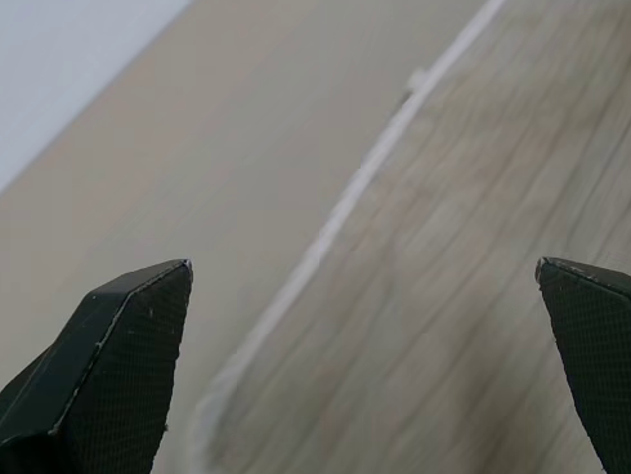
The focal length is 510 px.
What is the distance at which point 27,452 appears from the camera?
5.6cm

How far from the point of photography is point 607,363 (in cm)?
8.0

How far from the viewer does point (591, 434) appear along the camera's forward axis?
85mm

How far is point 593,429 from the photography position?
0.278 ft

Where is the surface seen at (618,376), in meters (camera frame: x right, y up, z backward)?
(0.047, -0.022, -0.077)

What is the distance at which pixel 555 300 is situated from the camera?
99mm

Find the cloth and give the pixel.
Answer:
[514,244]

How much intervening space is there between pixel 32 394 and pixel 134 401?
16mm

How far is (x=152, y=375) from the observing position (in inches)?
3.21

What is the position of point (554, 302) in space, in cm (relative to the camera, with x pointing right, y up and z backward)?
(4.7, -1.3, -10.0)

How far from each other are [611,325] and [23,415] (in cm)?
8.2

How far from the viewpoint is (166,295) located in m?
0.092

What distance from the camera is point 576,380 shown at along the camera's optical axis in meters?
0.091
